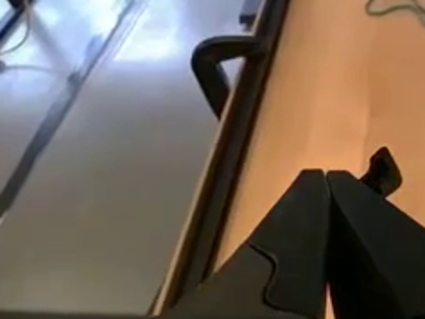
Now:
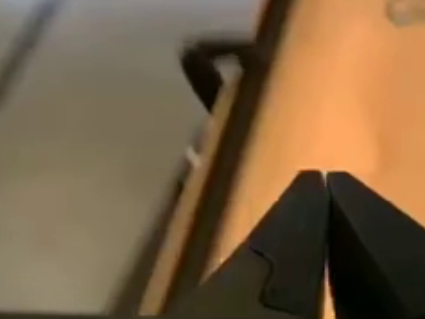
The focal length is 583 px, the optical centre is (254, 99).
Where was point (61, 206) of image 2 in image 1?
[74, 296]
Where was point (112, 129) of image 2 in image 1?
[122, 217]
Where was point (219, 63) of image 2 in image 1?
[226, 63]
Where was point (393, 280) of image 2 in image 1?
on the gripper
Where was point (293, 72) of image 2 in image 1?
[290, 63]
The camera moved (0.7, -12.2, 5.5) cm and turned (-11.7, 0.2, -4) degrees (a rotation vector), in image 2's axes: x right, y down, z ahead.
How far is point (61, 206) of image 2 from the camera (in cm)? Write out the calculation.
In image 1: (74, 296)
Lens distortion: small
Corrected for the turn = (74, 296) rotated by (11.7, -0.2, 4) degrees = (71, 158)
Parallax in y = 158 − 206 = -48 px
Pixels from centre = 158 − 99 = 59 px
Depth = (focal length × move down − pixels from centre × move ahead) / parallax = (583 × (-12.2) − 59 × 5.5) / (-48) = (-7112.6 − 324.5) / (-48) = -7437.1 / (-48) = 154.9 cm
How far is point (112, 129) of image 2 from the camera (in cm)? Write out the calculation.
In image 1: (122, 217)
Lens distortion: small
Corrected for the turn = (122, 217) rotated by (11.7, -0.2, 4) degrees = (119, 87)
Parallax in y = 87 − 129 = -42 px
Pixels from centre = 87 − 99 = -12 px
Depth = (focal length × move down − pixels from centre × move ahead) / parallax = (583 × (-12.2) − (-12) × 5.5) / (-42) = (-7112.6 − (-66)) / (-42) = -7046.6 / (-42) = 167.8 cm
